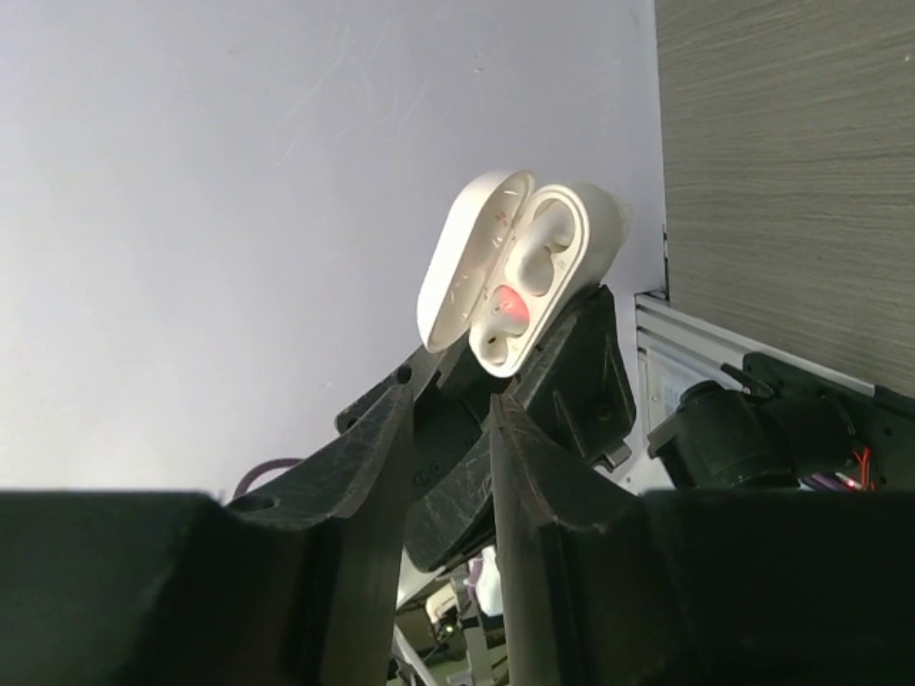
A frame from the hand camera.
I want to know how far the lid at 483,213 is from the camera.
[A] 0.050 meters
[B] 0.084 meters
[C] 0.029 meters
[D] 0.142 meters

[D] 0.142 meters

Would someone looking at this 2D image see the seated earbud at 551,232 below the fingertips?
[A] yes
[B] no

[B] no

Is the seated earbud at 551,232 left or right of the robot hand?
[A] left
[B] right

[B] right

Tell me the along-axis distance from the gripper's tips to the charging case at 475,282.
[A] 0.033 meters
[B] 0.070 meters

[A] 0.033 meters

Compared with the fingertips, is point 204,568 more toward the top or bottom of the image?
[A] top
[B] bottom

[B] bottom

